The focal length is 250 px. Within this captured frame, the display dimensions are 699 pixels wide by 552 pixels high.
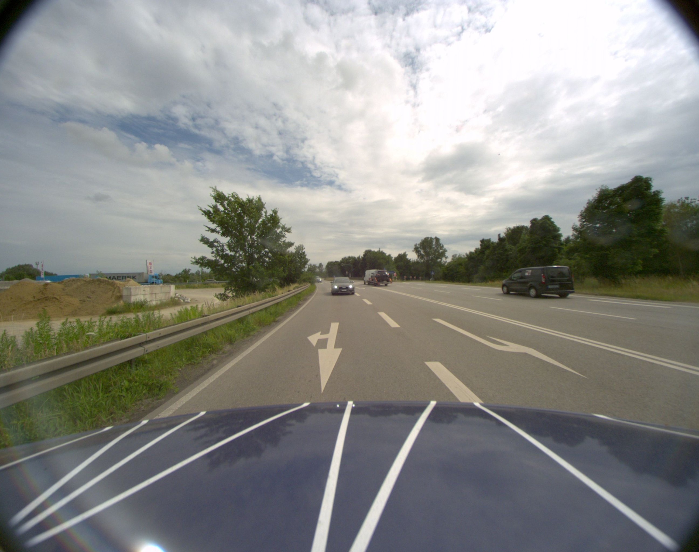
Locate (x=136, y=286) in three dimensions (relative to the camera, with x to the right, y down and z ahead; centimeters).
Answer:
(-2267, 83, 2592)

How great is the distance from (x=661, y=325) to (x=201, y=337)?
1224 cm

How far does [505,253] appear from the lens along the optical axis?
39337 mm

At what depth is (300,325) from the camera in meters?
8.48

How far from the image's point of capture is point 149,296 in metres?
26.4

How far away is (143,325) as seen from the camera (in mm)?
6956

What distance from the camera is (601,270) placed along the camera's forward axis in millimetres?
19345

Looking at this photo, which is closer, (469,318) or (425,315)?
(469,318)

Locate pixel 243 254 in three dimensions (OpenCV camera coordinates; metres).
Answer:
(-7.18, -1.63, 16.46)

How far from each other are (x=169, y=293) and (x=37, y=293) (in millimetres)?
10620

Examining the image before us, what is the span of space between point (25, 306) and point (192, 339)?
107 feet

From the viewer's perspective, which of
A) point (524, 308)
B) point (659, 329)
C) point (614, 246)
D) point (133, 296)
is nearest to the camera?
point (659, 329)

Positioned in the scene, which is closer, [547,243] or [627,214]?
[627,214]

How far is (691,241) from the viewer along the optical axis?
22.1m

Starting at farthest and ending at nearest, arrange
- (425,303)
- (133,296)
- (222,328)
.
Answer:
(133,296) > (425,303) > (222,328)

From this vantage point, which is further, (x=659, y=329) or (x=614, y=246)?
(x=614, y=246)

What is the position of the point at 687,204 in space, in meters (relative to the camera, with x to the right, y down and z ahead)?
(31.55, -6.97, 23.02)

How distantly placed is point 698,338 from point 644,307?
609 centimetres

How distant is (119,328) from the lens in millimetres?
8016

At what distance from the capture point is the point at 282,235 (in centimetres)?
1657

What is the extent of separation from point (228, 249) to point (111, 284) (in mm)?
18347

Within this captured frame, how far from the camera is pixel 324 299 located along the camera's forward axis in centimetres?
1742

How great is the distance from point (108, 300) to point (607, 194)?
1791 inches
